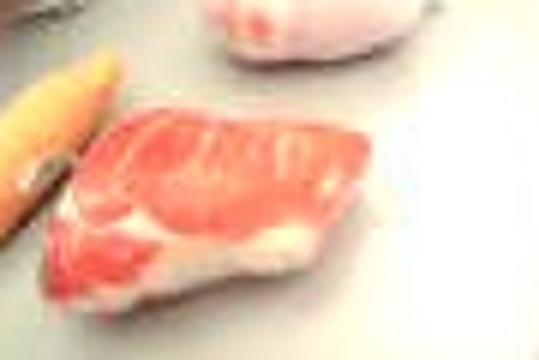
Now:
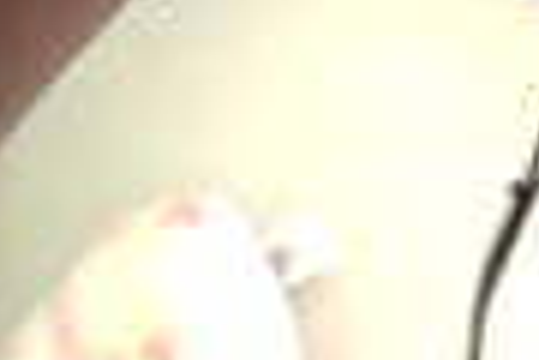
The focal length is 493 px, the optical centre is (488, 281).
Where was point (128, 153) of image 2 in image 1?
out of view
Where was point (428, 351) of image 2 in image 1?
[522, 68]
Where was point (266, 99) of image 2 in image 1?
out of view
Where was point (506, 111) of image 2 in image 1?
out of view
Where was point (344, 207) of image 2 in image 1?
out of view
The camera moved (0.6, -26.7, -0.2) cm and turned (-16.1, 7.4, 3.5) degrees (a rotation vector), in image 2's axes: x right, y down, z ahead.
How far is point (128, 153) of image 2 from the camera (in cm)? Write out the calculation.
Match in image 1: out of view, so can't triangulate
Estimated depth ≈ 22.9 cm
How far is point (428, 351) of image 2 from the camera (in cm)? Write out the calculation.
Match in image 1: (522, 68)
Lens distortion: too large to triangulate
Estimated depth ≈ 26.7 cm
